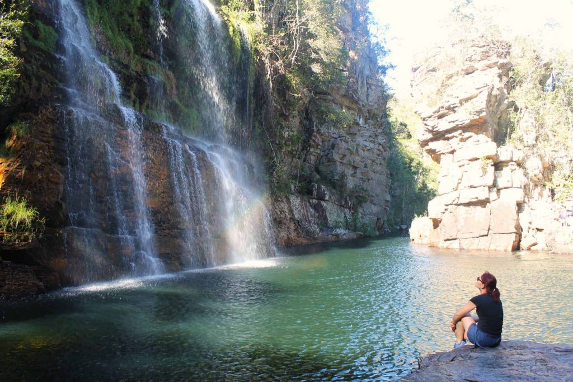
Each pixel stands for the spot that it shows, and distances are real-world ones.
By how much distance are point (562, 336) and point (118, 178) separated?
41.4ft

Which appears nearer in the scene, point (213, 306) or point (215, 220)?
point (213, 306)

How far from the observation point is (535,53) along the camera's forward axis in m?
28.8

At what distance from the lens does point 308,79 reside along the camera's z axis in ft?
99.2

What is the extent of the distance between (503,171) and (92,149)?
23.2 m

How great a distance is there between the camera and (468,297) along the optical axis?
10.9 m

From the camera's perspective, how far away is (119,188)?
1342cm

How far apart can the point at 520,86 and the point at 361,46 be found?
18.0m

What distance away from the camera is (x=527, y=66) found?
28438 mm

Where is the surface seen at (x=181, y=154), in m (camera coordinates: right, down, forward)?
(-4.11, -1.43, 15.84)

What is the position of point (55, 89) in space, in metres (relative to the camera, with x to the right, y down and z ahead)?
(-7.60, -3.34, 13.27)

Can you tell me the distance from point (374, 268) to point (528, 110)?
783 inches

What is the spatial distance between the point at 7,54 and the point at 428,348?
12614mm

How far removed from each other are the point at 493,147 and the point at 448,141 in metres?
3.40

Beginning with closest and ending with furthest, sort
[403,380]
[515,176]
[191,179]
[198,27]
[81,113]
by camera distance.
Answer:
[403,380] < [81,113] < [191,179] < [198,27] < [515,176]

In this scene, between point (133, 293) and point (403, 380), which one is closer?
point (403, 380)

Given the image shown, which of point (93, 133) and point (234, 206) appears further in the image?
point (234, 206)

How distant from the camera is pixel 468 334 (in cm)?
586

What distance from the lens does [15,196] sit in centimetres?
1020

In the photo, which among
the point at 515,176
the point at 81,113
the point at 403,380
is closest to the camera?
the point at 403,380

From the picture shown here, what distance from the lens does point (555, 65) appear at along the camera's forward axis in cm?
2794

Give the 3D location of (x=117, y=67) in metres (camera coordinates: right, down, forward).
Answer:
(-6.98, -5.09, 16.72)

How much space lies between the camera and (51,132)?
11586mm
